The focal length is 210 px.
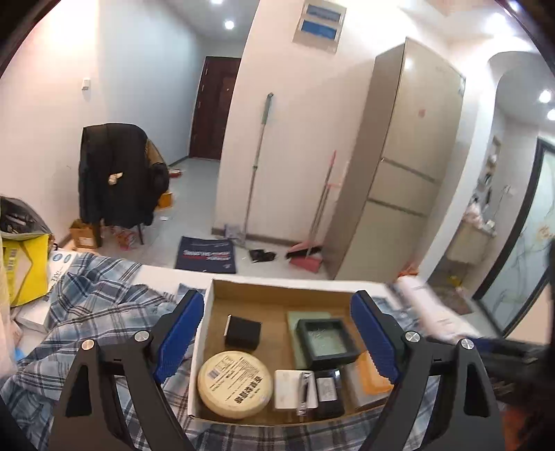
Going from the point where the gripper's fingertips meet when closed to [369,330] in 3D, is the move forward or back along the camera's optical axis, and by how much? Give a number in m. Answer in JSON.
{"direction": "back", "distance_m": 0.046}

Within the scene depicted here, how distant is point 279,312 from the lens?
0.293 meters

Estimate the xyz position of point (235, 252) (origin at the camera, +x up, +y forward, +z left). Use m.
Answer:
(-0.141, 1.604, 0.323)

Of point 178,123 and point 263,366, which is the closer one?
point 263,366

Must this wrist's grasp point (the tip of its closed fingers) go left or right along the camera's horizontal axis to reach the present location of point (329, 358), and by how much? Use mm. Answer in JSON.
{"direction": "right", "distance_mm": 59}

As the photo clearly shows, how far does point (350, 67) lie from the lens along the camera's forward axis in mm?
1113

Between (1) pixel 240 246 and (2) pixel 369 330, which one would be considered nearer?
(2) pixel 369 330

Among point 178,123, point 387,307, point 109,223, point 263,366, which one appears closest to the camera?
point 263,366

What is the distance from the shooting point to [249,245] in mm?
1713

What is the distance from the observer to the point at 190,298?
0.098 m

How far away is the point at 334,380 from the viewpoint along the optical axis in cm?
20.0

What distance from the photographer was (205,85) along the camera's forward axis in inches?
123.89

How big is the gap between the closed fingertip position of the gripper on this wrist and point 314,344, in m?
0.148

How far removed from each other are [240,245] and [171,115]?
2477mm

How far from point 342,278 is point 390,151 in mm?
888

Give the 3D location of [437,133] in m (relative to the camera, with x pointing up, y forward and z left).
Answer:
(0.594, 0.890, -0.945)

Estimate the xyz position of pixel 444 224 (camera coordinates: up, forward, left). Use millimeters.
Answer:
(77, 1272, -1288)

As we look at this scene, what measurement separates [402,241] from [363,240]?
1.011ft

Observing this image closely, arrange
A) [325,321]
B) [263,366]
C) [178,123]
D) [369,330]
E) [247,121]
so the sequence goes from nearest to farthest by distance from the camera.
[369,330]
[263,366]
[325,321]
[247,121]
[178,123]

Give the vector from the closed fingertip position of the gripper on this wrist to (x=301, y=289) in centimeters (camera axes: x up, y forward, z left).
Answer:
(-4.3, 16.1, -3.5)

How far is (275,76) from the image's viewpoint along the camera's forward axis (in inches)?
46.11

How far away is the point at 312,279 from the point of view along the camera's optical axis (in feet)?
5.004

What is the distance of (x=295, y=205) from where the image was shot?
1631 millimetres

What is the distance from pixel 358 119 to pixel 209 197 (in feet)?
5.880

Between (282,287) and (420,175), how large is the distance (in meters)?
1.209

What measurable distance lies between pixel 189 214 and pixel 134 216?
84.0 cm
